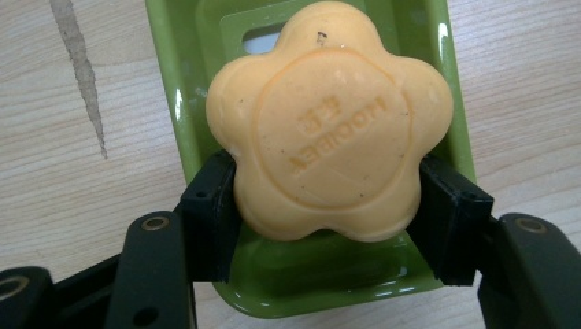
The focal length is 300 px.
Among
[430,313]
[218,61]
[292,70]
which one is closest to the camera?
[292,70]

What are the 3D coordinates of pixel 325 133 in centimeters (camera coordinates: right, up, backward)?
(0.7, 0.6, -6.2)

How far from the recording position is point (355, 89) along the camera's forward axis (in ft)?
0.198

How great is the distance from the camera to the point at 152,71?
0.130m

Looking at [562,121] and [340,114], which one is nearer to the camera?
[340,114]

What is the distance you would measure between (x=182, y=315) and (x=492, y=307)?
63mm

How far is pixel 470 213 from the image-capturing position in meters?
0.065

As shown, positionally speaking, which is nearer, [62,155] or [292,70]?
[292,70]

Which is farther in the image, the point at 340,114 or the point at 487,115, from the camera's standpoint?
the point at 487,115

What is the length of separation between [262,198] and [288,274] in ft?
0.195

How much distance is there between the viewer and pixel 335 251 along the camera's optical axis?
0.400 feet

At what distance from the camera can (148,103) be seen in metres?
0.131

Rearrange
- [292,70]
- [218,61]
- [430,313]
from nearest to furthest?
1. [292,70]
2. [218,61]
3. [430,313]

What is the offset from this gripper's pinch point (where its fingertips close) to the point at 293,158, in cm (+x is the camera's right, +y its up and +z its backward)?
(-0.9, 0.3, 4.8)

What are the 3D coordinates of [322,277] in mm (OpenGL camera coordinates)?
(11, -40, -107)

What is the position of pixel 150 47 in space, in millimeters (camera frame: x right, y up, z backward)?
(-62, 51, -130)

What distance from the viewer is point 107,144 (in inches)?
5.24

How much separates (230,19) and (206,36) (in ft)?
0.044

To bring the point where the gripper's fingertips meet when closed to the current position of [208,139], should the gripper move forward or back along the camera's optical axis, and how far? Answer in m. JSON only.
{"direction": "back", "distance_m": 0.021}

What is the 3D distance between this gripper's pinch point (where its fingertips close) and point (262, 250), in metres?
0.039

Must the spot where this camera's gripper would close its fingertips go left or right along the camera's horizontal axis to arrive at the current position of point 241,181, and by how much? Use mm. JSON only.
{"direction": "left", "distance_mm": 21}

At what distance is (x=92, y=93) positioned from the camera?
0.433 feet

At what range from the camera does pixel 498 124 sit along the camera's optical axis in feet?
0.417

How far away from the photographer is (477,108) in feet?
0.416

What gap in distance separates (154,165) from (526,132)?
0.536 ft

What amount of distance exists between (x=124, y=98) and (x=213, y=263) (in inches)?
3.89
